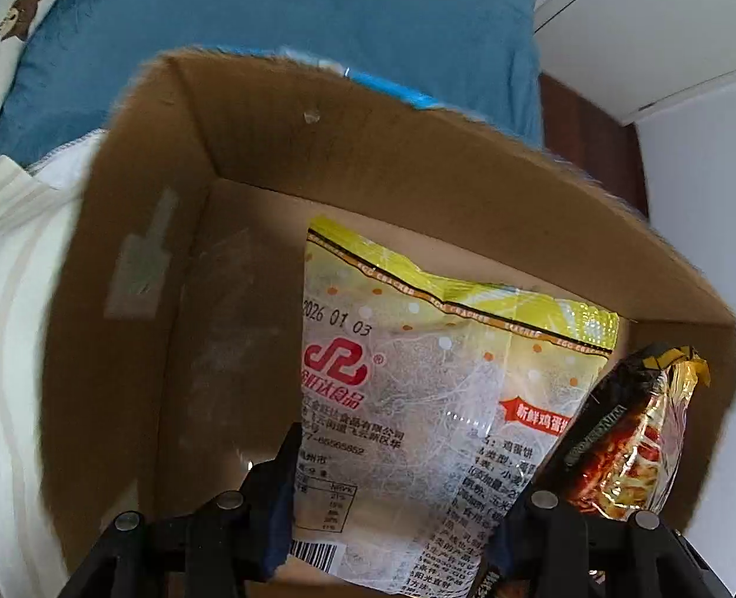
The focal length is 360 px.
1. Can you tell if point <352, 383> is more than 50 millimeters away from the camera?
yes
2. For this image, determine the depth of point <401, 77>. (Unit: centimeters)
55.7 centimeters
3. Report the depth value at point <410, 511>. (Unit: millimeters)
82 millimeters
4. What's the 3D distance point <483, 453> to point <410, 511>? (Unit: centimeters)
2.6 centimeters
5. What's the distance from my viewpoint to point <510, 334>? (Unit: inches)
3.1 inches
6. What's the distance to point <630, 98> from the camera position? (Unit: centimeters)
133.1 centimeters
